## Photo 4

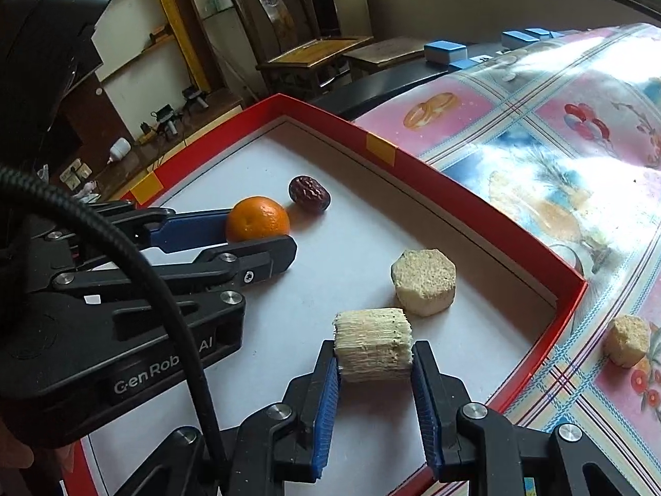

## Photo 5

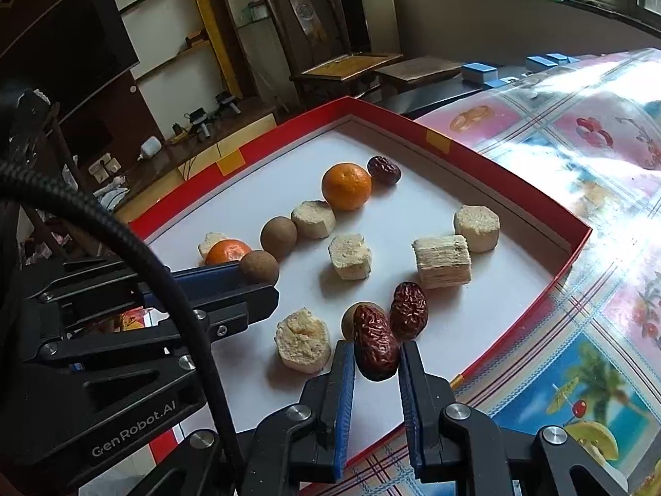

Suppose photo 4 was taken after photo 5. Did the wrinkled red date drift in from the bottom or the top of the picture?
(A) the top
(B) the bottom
B
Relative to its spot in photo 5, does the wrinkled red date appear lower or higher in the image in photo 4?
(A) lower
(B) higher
B
